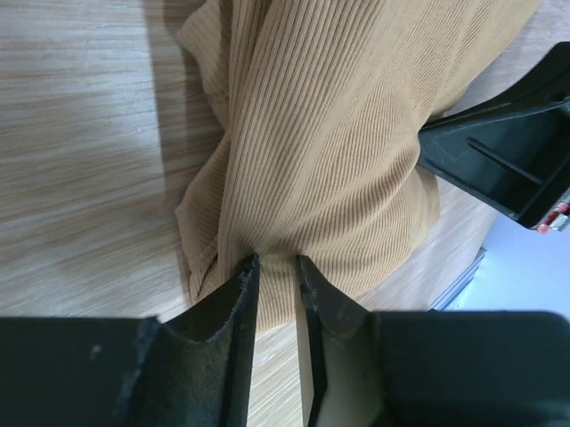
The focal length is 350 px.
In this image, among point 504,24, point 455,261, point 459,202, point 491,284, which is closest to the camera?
point 504,24

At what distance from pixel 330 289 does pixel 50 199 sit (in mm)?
80

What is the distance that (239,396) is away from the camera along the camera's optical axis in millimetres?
83

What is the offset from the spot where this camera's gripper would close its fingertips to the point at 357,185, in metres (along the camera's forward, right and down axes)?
(0.000, 0.034, -0.031)

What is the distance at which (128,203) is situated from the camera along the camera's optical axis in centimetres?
10.8

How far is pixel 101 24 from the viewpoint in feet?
0.269

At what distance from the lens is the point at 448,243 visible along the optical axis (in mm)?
435

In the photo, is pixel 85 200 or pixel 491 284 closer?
pixel 85 200

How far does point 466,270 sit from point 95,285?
2.142 feet

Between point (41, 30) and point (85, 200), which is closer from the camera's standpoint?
point (41, 30)

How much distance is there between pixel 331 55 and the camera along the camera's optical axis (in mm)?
104

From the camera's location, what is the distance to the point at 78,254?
0.105 metres

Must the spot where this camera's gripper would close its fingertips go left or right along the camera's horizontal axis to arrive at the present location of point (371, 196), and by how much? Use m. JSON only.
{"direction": "right", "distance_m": 0.042}

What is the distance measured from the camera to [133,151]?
0.102 meters

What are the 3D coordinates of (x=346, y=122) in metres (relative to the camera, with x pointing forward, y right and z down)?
(0.133, 0.023, -0.035)

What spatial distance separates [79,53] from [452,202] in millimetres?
359

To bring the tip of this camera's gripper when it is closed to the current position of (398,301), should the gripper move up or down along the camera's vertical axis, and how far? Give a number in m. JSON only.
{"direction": "down", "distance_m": 0.079}

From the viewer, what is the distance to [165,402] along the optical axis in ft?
0.134

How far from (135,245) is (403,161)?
0.124m

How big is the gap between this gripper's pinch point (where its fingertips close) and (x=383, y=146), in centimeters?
6.6

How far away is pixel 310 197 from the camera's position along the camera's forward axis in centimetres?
13.6

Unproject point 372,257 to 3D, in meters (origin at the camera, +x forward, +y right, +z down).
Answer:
(0.172, 0.043, 0.021)

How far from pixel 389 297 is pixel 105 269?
1.001 feet

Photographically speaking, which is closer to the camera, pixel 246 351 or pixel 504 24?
pixel 246 351

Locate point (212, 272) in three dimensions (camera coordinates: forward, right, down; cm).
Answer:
(13.8, -2.9, 2.2)

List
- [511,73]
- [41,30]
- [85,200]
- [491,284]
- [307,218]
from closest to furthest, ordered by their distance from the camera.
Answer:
[41,30]
[85,200]
[307,218]
[511,73]
[491,284]

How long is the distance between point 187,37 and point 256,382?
8.31 inches
